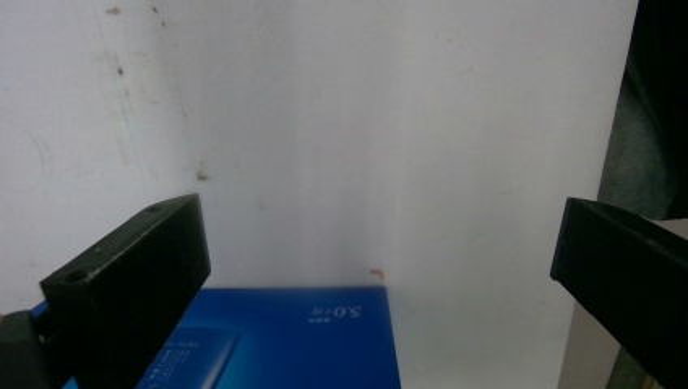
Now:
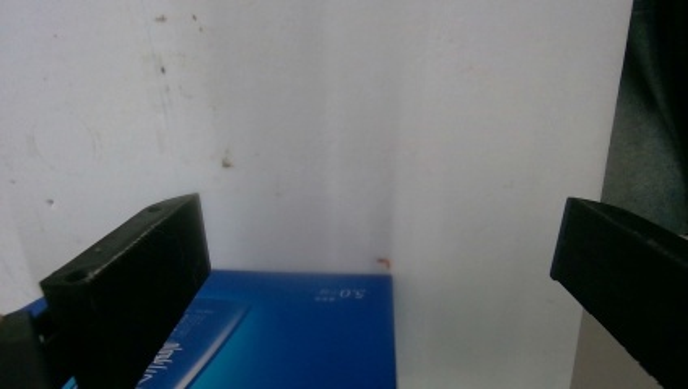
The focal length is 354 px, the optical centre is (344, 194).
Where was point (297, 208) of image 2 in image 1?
[283, 221]
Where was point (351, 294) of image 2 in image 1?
[346, 312]
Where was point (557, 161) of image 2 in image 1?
[555, 166]
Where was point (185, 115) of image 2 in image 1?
[151, 123]
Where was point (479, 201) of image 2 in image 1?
[476, 209]
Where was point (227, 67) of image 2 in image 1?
[198, 68]
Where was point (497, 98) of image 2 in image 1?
[496, 101]
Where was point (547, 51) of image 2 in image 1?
[550, 51]
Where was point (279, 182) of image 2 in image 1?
[263, 194]
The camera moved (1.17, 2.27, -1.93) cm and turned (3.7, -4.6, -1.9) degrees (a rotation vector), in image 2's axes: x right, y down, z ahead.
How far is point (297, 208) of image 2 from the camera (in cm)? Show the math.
Match in image 1: (283, 221)
Lens distortion: small
With the camera's turn undone = (283, 221) rotated by (-3.7, 4.6, 1.9) degrees = (310, 242)
Parallax in y = 242 - 208 = 34 px
Pixels from centre = 242 - 194 = 48 px
Depth = (focal length · move down - pixels from centre · move ahead) / parallax = (354 · 2.27 - 48 · (-1.93)) / 34 = (803.58 - (-92.64)) / 34 = 896.22 / 34 = 26.4 cm
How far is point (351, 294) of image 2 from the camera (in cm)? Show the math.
Match in image 1: (346, 312)
Lens distortion: small
With the camera's turn undone = (346, 312) rotated by (-3.7, 4.6, 1.9) degrees = (370, 339)
Parallax in y = 339 - 294 = 45 px
Pixels from centre = 339 - 194 = 145 px
Depth = (focal length · move down - pixels from centre · move ahead) / parallax = (354 · 2.27 - 145 · (-1.93)) / 45 = (803.58 - (-279.85)) / 45 = 1083.43 / 45 = 24.1 cm
